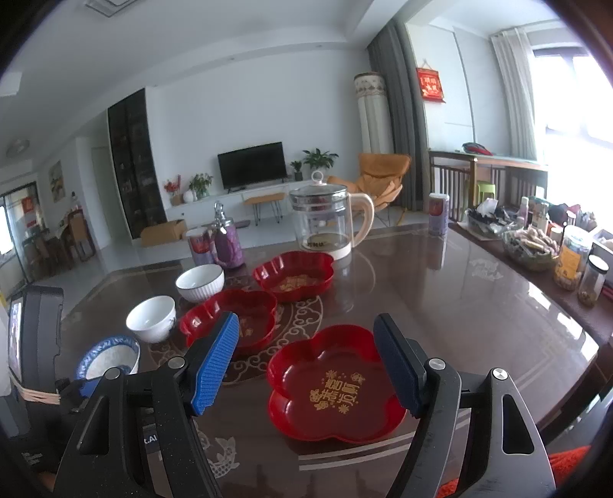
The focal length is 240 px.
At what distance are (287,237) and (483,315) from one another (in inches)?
82.95

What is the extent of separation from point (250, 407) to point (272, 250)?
0.508 metres

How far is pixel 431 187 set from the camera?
2.188m

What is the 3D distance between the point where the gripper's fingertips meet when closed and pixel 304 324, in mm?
283

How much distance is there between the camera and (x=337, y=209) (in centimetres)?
56.5

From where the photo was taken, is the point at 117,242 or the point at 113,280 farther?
the point at 117,242

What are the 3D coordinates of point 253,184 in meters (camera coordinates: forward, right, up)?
(2.975, -0.648, 0.915)

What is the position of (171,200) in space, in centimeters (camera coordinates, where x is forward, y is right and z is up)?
(297.4, -189.6, 77.1)

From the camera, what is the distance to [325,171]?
9.686 feet

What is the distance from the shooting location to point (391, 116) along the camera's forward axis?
2.350 m

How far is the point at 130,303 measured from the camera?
0.521m

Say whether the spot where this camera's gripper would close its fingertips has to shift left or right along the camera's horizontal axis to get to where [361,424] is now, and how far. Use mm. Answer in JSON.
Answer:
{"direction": "right", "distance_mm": 64}

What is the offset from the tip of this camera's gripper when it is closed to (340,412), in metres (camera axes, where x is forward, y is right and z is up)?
(0.100, 0.042, -0.149)

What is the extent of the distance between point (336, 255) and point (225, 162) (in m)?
2.772

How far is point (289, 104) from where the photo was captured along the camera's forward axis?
261.6 centimetres

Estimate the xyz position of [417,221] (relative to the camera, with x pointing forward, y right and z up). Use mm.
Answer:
(2142, 1127, 318)

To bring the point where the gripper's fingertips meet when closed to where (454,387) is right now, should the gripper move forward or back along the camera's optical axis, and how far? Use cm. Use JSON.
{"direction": "back", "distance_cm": 6.9}

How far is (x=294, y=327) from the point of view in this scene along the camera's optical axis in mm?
396

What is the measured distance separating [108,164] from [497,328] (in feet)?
15.530

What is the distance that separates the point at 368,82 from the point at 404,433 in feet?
10.051

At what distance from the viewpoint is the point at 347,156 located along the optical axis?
2.909 meters

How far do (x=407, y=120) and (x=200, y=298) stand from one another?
2.604m

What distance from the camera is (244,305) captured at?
1.453 ft

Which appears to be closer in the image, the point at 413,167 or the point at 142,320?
the point at 142,320

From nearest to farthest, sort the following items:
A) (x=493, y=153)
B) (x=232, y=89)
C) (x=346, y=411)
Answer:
(x=346, y=411) → (x=493, y=153) → (x=232, y=89)

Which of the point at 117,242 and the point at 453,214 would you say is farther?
the point at 117,242

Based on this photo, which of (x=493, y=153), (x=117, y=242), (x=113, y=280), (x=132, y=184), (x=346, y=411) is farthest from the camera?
(x=117, y=242)
